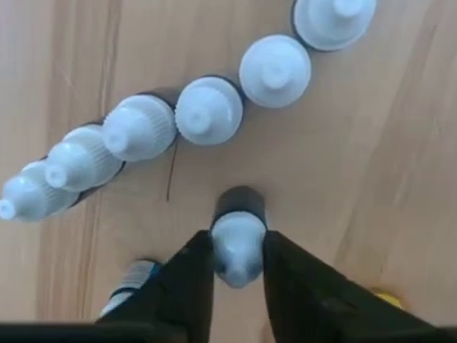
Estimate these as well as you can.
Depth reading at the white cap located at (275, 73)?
Around 8cm.
